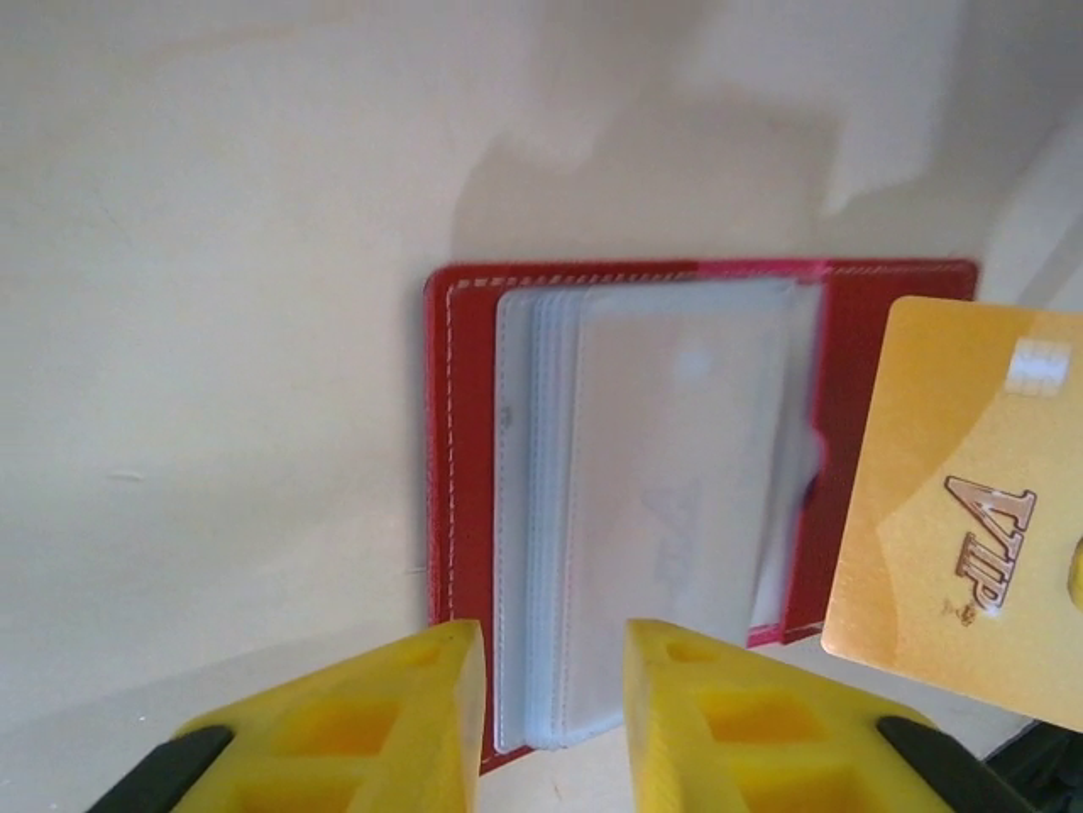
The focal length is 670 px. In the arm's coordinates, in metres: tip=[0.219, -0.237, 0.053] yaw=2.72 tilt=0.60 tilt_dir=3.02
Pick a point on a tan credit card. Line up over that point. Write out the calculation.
Tan credit card: pixel (965, 525)
Where the gripper would land: (458, 562)
Gap right in the picture: about 0.098 m
Gap up in the picture: about -0.004 m
Picture right, in the arm's axes = (cos(yaw), sin(yaw)) = (cos(2.72), sin(2.72)) = (-0.912, 0.409)
Picture up, in the arm's axes = (-sin(yaw), cos(yaw)) = (-0.409, -0.912)
Move = gap right * picture right + gap up * picture up = 0.098 * (-0.912, 0.409) + (-0.004) * (-0.409, -0.912) = (-0.088, 0.044) m
New position = tip + move = (0.219, -0.237) + (-0.088, 0.044) = (0.131, -0.193) m
Length of the move = sqrt((-0.088)^2 + 0.044^2) = 0.098 m
Lined up already (within 0.02 m)? 0.098 >= 0.02, so no
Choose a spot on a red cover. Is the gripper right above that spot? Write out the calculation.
Red cover: pixel (863, 288)
Where the gripper would land: (458, 562)
Gap right in the picture: about 0.110 m
Gap up in the picture: about 0.041 m
Picture right, in the arm's axes = (cos(yaw), sin(yaw)) = (cos(2.72), sin(2.72)) = (-0.912, 0.409)
Picture up, in the arm's axes = (-sin(yaw), cos(yaw)) = (-0.409, -0.912)
Move = gap right * picture right + gap up * picture up = 0.110 * (-0.912, 0.409) + 0.041 * (-0.409, -0.912) = (-0.117, 0.008) m
New position = tip + move = (0.219, -0.237) + (-0.117, 0.008) = (0.102, -0.229) m
Length of the move = sqrt((-0.117)^2 + 0.008^2) = 0.117 m
Lined up (within 0.02 m)? 0.117 >= 0.02, so no
